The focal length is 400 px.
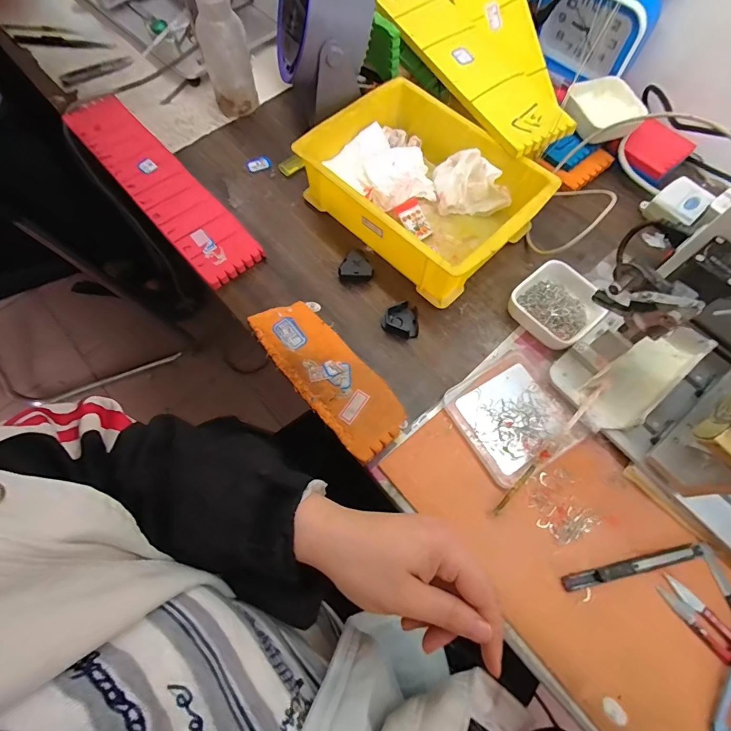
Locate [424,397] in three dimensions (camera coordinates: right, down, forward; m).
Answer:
(0.060, 0.032, 0.403)

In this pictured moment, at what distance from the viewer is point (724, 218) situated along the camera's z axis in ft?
1.134

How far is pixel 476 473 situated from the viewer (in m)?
0.371

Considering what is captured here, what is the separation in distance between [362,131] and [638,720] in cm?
62.2

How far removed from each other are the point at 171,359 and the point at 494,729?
3.533 feet

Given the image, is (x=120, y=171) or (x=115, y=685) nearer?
(x=115, y=685)

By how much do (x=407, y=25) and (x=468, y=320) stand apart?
15.70 inches

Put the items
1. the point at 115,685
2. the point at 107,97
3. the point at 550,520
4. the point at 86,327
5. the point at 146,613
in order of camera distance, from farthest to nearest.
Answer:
the point at 86,327 > the point at 107,97 > the point at 550,520 > the point at 146,613 > the point at 115,685

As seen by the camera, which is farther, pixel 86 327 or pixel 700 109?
pixel 86 327

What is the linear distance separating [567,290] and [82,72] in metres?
0.757

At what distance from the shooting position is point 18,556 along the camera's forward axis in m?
0.176

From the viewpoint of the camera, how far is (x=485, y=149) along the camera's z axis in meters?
0.453

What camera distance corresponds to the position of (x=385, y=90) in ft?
1.590

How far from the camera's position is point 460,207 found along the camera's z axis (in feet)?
1.595

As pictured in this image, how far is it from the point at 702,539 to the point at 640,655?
115 mm

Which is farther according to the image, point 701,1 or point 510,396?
point 701,1

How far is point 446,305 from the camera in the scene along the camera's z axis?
441 mm

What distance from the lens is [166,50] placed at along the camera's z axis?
57.7 centimetres

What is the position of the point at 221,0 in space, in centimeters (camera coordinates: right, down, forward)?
(-16.8, -42.6, 46.3)

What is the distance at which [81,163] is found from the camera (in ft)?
2.182

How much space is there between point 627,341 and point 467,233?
216 mm

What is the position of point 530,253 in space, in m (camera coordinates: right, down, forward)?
(0.200, -0.135, 0.481)

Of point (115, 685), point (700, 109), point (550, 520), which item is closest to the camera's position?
point (115, 685)
